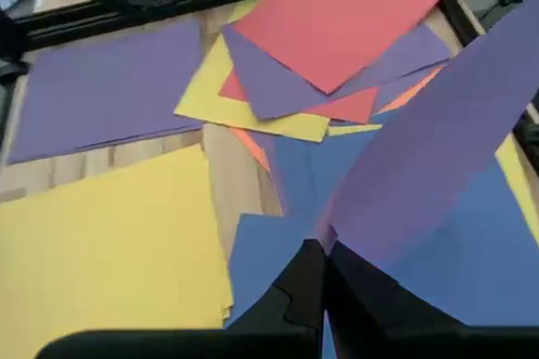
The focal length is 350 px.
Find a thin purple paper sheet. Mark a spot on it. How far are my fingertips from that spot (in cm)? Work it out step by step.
Where the fingertips would meet: at (326, 256), depth ≈ 10.9 cm
Thin purple paper sheet: at (93, 79), depth ≈ 58.1 cm
Ahead = object depth - fingertip depth = 58.1 - 10.9 = 47.2 cm
Right of the fingertips ≈ -34.1 cm
Down from the fingertips ≈ -21.2 cm
Straight-line distance = sqrt(ahead^2 + right^2 + down^2) = sqrt(47.2^2 + (-34.1)^2 + (-21.2)^2) = 62.0 cm
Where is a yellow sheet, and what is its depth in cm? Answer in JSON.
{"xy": [107, 256], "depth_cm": 43.7}
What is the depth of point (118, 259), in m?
0.434
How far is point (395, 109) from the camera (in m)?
0.488
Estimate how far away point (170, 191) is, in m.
0.470
